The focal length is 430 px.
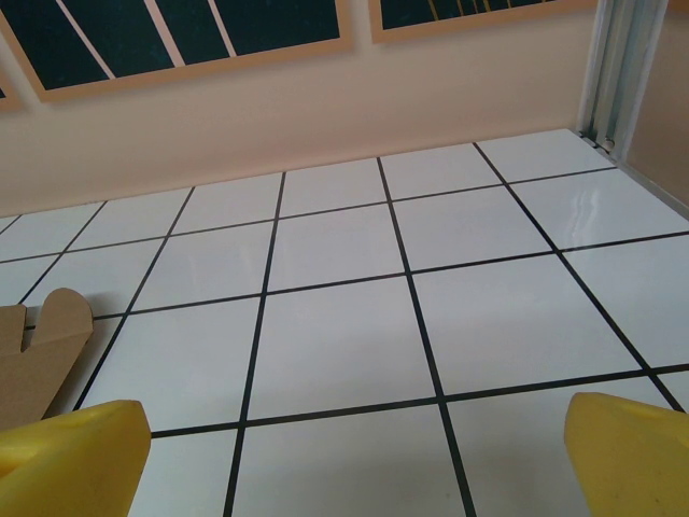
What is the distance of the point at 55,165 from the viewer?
1.568 ft

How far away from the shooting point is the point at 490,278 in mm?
271

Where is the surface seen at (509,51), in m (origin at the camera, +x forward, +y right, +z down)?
(0.428, 0.168, -0.215)

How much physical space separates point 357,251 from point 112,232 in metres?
0.248

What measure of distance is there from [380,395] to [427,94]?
347 mm

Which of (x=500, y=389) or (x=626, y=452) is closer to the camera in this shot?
(x=626, y=452)

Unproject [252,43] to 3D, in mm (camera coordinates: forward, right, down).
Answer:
(416, -90, -216)

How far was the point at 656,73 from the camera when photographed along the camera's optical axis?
393 mm

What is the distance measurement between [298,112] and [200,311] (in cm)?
26.0

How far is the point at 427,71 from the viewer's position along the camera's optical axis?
1.433 feet

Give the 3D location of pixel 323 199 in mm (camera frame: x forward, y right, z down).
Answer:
(389, -19, -58)

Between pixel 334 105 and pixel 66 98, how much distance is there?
0.279 metres

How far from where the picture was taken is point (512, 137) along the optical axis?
1.426 feet

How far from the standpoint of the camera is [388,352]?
9.28 inches

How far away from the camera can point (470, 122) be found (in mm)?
466

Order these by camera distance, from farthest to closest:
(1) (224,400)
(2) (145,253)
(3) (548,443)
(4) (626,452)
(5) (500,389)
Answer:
(2) (145,253)
(1) (224,400)
(5) (500,389)
(3) (548,443)
(4) (626,452)

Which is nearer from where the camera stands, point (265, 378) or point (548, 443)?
point (548, 443)

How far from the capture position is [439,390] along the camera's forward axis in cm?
21.2

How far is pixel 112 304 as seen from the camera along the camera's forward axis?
31.1 centimetres

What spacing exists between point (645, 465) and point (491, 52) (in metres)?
0.447

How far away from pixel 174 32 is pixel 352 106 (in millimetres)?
187

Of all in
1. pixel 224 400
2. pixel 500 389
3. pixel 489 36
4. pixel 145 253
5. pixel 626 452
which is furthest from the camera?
pixel 489 36

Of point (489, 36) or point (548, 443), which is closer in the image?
point (548, 443)
